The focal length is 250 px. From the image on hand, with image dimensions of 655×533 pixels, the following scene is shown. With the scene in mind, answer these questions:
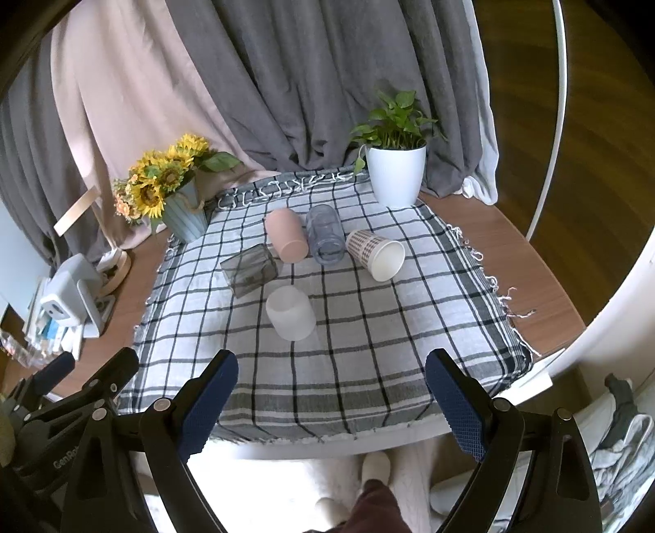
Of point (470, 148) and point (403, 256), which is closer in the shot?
point (403, 256)

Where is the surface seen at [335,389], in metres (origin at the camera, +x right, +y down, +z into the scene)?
(0.007, 0.141, 0.313)

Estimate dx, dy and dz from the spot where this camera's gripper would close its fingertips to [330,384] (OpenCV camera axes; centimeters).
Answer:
(-0.2, 10.0, 18.8)

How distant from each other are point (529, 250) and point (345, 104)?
55.4 centimetres

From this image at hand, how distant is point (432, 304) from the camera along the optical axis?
1.237 feet

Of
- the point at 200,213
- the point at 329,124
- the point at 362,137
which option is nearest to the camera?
the point at 362,137

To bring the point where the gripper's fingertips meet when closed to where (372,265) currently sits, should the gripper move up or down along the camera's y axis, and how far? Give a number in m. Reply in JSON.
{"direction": "up", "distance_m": 0.063}

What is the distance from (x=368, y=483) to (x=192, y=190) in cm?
107.6

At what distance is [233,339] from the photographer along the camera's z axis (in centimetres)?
38.7

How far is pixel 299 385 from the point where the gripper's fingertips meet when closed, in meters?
0.224

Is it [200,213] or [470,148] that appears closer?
[470,148]

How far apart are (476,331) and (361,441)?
0.320 meters

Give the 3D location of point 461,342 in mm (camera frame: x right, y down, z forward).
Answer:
(189, 87, 325)

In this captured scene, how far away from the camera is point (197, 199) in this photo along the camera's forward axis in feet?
1.821

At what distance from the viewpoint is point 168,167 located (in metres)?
0.425

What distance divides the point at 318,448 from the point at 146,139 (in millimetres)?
901

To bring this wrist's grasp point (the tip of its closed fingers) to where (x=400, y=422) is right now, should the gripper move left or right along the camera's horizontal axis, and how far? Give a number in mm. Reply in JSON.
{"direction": "right", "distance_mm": 98}

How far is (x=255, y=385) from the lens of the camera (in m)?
0.330

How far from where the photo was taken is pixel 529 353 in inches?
11.16

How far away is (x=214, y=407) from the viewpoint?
81mm

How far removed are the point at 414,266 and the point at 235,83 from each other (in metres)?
0.571

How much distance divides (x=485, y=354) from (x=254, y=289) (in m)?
0.406

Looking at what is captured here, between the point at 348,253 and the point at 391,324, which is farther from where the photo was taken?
the point at 348,253

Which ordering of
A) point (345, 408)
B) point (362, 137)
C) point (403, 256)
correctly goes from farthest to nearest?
point (362, 137), point (403, 256), point (345, 408)

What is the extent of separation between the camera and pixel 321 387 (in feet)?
1.042

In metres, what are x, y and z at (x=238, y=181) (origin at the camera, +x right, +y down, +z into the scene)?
(-0.278, -0.301, 0.676)

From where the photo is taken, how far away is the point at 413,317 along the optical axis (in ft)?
1.206
